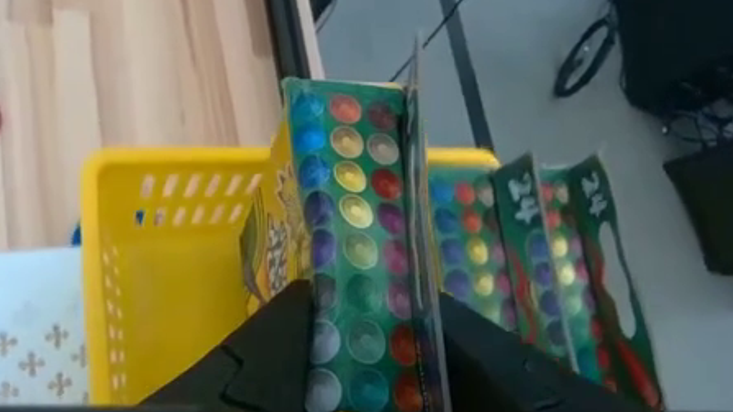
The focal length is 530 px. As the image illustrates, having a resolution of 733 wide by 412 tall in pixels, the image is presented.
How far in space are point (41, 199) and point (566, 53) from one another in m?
2.04

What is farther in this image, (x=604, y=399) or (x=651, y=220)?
(x=651, y=220)

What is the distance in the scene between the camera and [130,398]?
172 mm

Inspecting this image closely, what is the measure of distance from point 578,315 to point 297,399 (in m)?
0.10

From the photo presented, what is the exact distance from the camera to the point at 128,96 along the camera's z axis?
345 mm

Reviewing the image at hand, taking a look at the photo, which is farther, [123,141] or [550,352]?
[123,141]

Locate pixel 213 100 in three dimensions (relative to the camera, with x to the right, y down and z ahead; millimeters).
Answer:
(-110, -76, 374)

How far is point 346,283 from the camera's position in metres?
0.09

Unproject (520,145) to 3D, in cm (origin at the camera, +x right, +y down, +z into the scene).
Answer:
(49.2, -19.6, 176.6)

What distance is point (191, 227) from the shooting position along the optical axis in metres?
0.19

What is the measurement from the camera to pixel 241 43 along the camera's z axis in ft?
1.31

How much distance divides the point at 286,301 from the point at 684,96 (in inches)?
92.15

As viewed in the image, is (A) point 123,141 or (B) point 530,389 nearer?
(B) point 530,389

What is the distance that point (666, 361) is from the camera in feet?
5.82

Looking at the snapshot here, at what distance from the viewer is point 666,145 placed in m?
2.16

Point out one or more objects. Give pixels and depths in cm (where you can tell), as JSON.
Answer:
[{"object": "yellow-green crayon box", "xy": [356, 191], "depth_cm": 10.1}, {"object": "yellow mesh basket", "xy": [151, 224]}]

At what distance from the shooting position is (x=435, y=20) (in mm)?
1747
